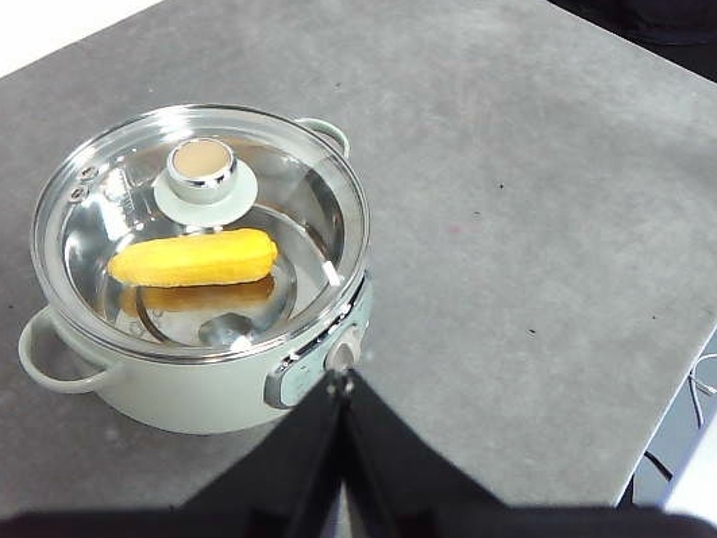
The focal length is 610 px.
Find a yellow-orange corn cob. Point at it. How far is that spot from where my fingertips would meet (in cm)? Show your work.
Where the fingertips would meet: pixel (340, 389), depth ≈ 13.3 cm
Yellow-orange corn cob: pixel (193, 258), depth ≈ 47.8 cm
Forward = object depth - fingertip depth = 47.8 - 13.3 = 34.5 cm
Right of the fingertips ≈ -11.4 cm
Down from the fingertips ≈ -3.2 cm
Straight-line distance = sqrt(forward^2 + right^2 + down^2) = sqrt(34.5^2 + (-11.4)^2 + (-3.2)^2) = 36.5 cm
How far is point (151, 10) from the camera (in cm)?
83.8
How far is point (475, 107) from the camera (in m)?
0.76
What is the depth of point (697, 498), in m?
0.52
